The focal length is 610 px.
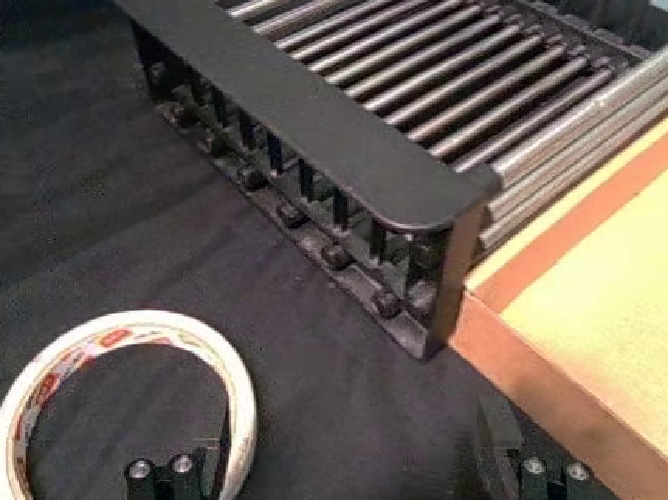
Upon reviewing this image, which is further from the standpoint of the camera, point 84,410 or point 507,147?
point 507,147

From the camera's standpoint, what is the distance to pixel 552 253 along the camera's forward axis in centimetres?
25.3

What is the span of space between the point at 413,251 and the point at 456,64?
0.604ft

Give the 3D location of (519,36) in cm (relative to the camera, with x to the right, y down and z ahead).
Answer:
(11.6, -13.3, 37.5)

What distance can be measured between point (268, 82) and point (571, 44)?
230mm

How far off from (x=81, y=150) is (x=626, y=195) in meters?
0.28

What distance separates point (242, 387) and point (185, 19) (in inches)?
5.88

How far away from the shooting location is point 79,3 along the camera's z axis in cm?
43.3

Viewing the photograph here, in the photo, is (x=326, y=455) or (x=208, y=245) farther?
(x=208, y=245)

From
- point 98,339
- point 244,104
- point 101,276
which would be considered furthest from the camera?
point 101,276

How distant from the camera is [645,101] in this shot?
24.4 cm

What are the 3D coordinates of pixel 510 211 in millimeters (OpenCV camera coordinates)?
(62, -14, 214)

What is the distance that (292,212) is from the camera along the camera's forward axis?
0.887 ft

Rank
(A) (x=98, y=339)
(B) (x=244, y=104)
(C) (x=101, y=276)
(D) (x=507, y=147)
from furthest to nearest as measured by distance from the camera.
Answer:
(D) (x=507, y=147) → (C) (x=101, y=276) → (A) (x=98, y=339) → (B) (x=244, y=104)

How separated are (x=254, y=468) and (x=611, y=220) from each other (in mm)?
191

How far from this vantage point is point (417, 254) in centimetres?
19.7

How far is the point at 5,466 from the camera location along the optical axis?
200 millimetres

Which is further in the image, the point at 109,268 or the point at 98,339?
the point at 109,268

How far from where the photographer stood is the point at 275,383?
0.23 m

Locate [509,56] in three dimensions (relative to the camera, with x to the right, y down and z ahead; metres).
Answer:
(0.102, -0.113, 0.351)

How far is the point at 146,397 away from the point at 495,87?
0.24 metres

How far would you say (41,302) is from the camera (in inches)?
10.22

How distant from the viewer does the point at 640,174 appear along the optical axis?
0.27m
